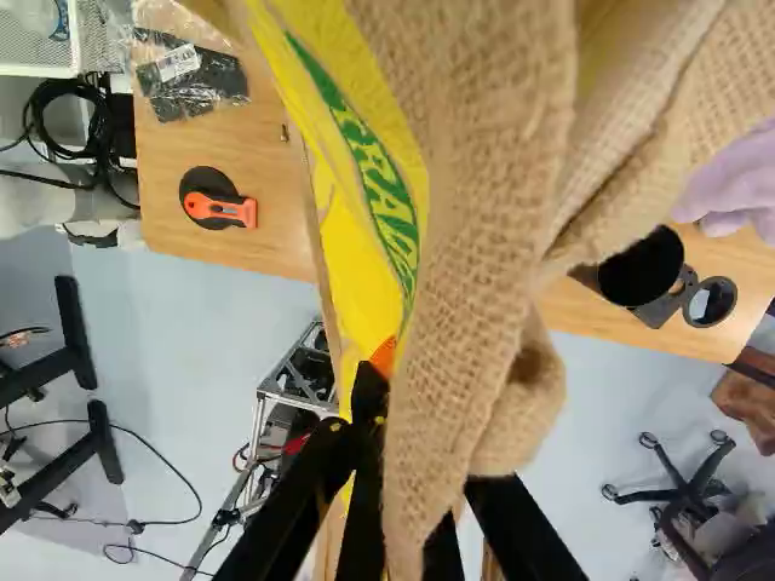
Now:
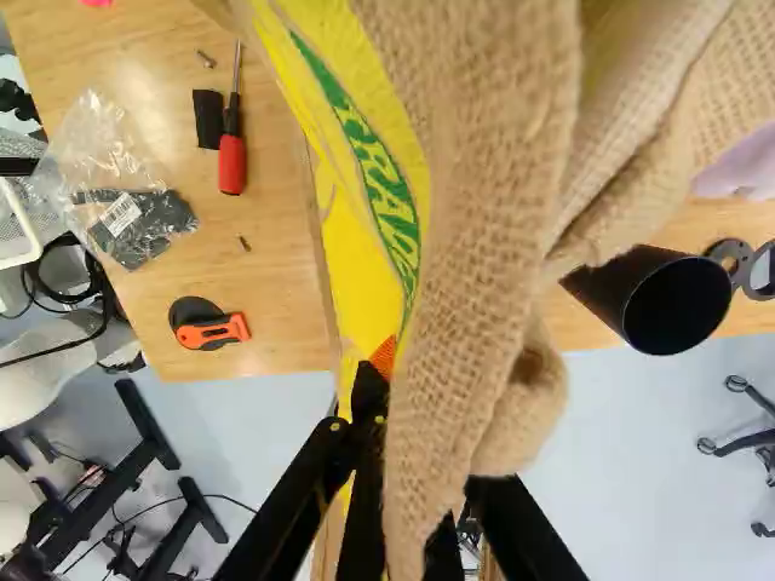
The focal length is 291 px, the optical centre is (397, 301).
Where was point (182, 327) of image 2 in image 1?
[193, 193]
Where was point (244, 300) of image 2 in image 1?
[261, 188]
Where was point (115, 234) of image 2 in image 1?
[164, 78]
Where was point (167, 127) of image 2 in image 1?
hidden
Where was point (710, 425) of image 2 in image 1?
[616, 473]
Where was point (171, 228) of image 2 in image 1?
[220, 93]
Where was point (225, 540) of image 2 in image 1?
[120, 481]
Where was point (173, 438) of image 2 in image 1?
[98, 355]
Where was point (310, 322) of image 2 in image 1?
hidden
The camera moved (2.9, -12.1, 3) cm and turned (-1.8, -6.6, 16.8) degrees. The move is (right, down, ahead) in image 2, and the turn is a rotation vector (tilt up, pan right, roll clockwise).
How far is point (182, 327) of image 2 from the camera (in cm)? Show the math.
Match in image 1: (193, 193)
Lens distortion: small
With the camera's turn undone = (193, 193) rotated by (1.8, 6.6, -16.8) degrees = (216, 246)
Parallax in y = 246 - 327 = -81 px
Pixels from centre = 246 - 301 = -55 px
Depth = (focal length * move down - pixels from centre * move ahead) / parallax = (291 * (-12.1) - (-55) * 3) / (-81) = (-3521.1 - (-165)) / (-81) = -3356.1 / (-81) = 41.4 cm
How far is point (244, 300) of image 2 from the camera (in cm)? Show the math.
Match in image 1: (261, 188)
Lens distortion: small
With the camera's turn undone = (261, 188) rotated by (1.8, 6.6, -16.8) degrees = (272, 221)
Parallax in y = 221 - 300 = -79 px
Pixels from centre = 221 - 301 = -80 px
Depth = (focal length * move down - pixels from centre * move ahead) / parallax = (291 * (-12.1) - (-80) * 3) / (-79) = (-3521.1 - (-240)) / (-79) = -3281.1 / (-79) = 41.5 cm
